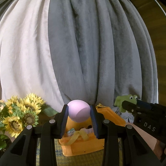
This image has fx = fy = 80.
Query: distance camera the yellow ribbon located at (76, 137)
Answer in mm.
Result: Its depth is about 214 millimeters.
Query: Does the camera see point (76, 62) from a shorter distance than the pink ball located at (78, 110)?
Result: No
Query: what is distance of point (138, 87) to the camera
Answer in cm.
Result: 40.8 centimeters from the camera.
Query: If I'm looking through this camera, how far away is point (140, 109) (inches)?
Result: It's roughly 4.1 inches from the lens.
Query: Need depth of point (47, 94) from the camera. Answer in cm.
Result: I'd say 39.1 centimeters.
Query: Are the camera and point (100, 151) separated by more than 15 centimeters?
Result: Yes
